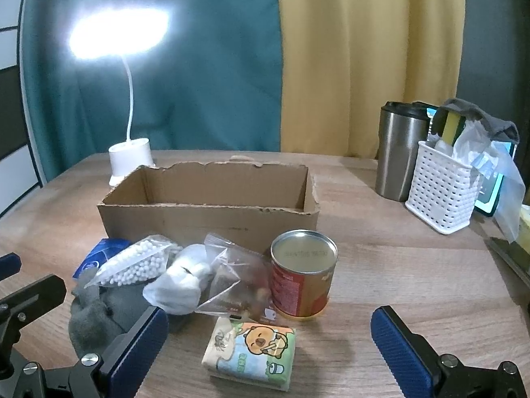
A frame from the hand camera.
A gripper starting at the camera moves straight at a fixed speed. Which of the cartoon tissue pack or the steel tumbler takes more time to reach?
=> the steel tumbler
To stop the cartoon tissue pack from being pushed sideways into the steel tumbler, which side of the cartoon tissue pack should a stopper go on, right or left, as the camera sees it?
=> right
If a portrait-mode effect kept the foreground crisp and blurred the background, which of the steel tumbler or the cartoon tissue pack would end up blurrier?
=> the steel tumbler
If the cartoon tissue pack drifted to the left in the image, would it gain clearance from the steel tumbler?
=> yes
